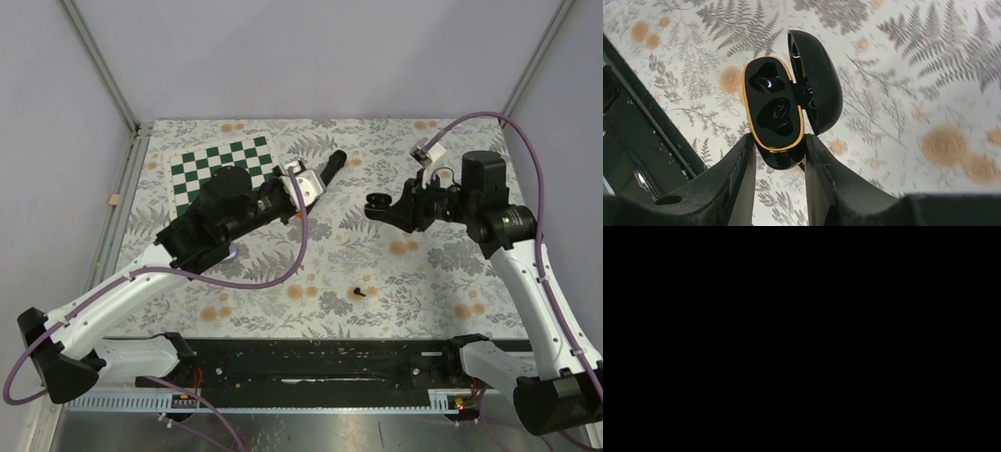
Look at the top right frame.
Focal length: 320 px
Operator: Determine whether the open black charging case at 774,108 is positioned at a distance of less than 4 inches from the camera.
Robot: No.
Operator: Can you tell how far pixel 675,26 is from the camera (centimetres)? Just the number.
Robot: 50.7
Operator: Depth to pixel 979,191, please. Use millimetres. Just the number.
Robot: 346
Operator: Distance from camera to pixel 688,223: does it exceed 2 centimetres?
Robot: Yes.
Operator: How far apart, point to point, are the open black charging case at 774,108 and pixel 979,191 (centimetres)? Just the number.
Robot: 30.0
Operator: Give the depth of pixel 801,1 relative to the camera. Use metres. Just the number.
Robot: 0.441
